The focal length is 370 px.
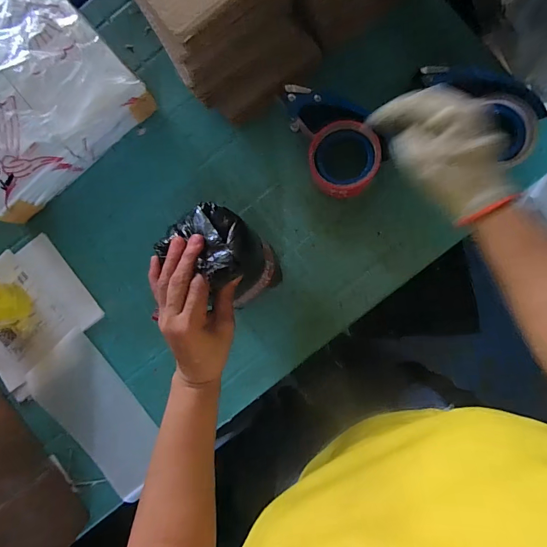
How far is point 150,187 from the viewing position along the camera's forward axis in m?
0.518

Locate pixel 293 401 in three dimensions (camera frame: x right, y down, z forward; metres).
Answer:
(0.056, 0.388, 1.142)

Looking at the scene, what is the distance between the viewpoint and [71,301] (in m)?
0.512

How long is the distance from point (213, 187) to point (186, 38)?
182mm

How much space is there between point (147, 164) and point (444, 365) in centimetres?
51.1

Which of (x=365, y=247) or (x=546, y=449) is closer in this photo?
(x=546, y=449)

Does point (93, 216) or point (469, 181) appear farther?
point (93, 216)

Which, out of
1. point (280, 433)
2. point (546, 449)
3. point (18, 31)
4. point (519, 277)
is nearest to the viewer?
point (546, 449)

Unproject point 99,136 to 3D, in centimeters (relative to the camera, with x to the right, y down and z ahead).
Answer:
(-23.7, -18.5, 47.8)

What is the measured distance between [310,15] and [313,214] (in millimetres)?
242

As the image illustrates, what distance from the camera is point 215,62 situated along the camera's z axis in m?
0.435

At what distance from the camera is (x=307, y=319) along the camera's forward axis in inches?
20.19

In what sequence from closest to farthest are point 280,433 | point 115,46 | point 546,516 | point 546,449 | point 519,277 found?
point 546,516 → point 546,449 → point 519,277 → point 115,46 → point 280,433

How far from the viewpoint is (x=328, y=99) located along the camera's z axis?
19.27 inches

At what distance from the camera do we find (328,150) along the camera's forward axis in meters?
0.464

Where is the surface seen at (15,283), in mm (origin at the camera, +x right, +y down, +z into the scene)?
(-366, 13, 504)

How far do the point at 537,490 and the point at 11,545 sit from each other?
47.5cm

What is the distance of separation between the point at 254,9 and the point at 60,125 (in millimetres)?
278

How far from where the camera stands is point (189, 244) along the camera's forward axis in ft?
1.075

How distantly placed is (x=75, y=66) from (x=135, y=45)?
11.1 centimetres

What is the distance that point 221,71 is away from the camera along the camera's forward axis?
0.444 meters

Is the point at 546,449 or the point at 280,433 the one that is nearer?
the point at 546,449

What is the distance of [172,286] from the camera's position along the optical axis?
31.9 centimetres
